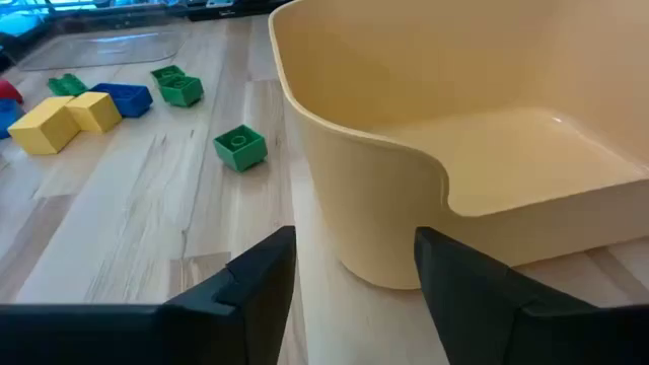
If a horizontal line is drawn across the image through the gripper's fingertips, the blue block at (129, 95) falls above it.
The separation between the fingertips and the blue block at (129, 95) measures 318 millimeters.
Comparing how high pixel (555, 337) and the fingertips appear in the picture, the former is lower.
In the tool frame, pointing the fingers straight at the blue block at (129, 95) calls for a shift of 208 millimeters to the left and 29 millimeters up.
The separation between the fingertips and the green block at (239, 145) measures 169 millimeters.
